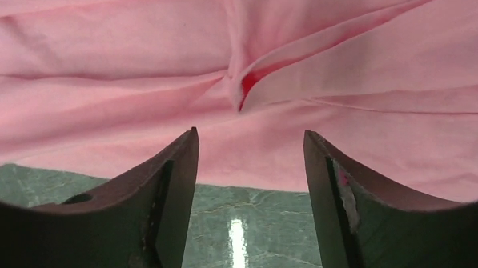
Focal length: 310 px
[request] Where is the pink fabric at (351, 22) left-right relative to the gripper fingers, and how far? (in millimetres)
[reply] It comes to 53 millimetres to the right.
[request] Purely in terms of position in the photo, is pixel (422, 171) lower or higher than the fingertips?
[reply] In the photo, pixel (422, 171) appears lower than the fingertips.
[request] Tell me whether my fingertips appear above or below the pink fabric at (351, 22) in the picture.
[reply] The fingertips appear below the pink fabric at (351, 22) in the picture.
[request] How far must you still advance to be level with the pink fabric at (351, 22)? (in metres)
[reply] Close to 0.054 metres.
